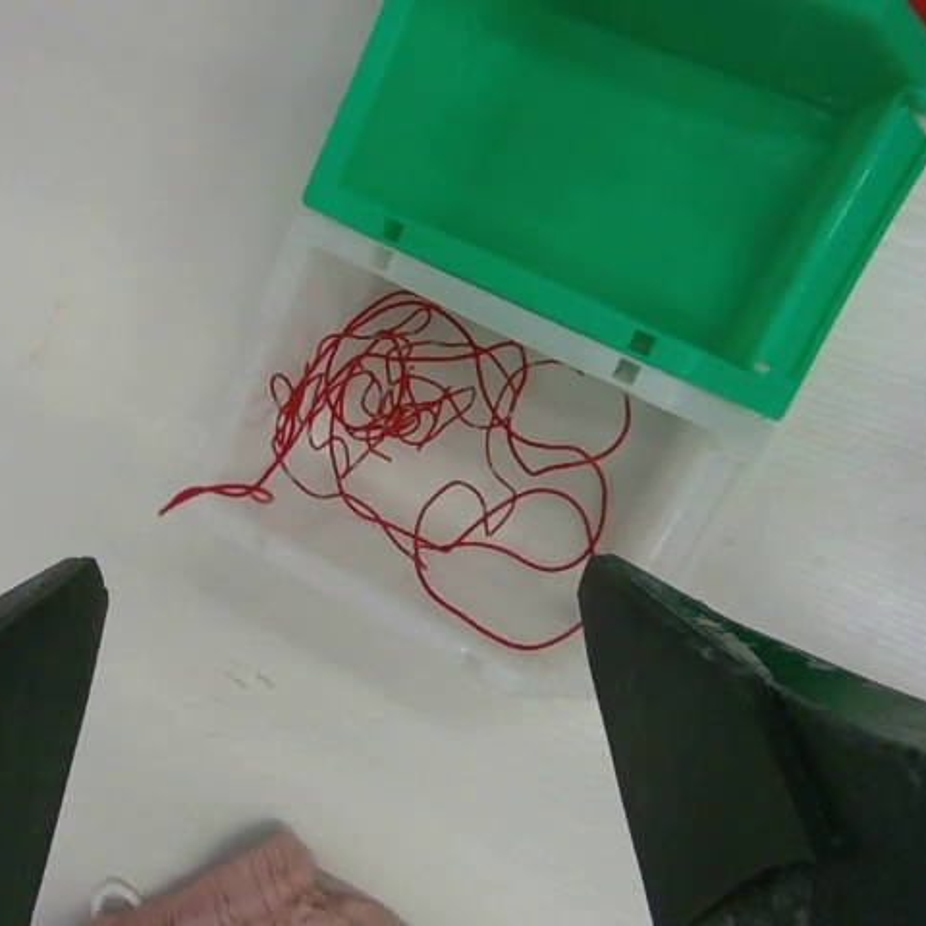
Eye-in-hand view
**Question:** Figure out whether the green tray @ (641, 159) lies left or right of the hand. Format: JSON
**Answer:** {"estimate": "right"}

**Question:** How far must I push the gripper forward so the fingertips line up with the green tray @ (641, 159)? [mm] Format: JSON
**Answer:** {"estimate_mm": 214}

